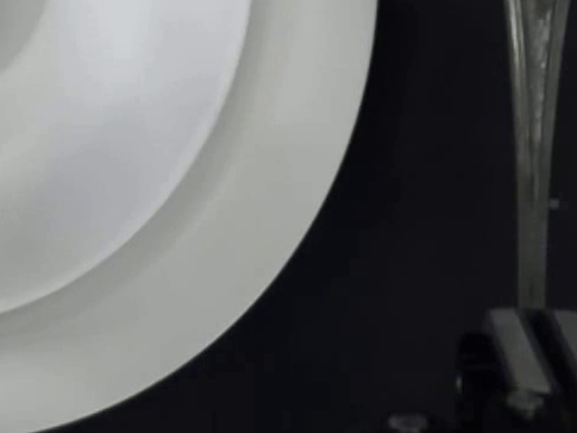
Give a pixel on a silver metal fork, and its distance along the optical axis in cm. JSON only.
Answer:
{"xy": [537, 42], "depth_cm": 16.1}

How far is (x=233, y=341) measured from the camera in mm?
234

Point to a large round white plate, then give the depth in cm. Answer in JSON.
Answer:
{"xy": [299, 79], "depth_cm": 19.5}

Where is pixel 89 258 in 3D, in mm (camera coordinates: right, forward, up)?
(-48, 206, -11)

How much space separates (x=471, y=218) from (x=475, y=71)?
1.53 inches

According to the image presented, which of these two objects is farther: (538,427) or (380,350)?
(380,350)

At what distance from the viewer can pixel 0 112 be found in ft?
0.70

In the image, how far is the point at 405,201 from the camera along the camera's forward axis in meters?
0.22

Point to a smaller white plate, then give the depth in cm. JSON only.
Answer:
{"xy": [138, 138], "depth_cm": 20.3}

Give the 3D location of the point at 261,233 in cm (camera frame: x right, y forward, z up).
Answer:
(-0.6, 20.1, -0.4)

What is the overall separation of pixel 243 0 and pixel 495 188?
8.2 cm

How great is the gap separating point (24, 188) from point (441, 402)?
126mm

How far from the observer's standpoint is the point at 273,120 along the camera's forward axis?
0.648 feet

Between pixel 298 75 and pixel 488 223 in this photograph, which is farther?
pixel 488 223

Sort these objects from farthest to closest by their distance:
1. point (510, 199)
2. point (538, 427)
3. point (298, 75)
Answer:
point (510, 199) → point (298, 75) → point (538, 427)

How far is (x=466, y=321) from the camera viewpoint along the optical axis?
0.22 meters

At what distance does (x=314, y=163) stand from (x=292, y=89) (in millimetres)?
18

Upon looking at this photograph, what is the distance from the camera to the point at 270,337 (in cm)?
23.2

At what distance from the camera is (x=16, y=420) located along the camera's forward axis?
0.22 m

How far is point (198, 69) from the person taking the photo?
7.81 inches
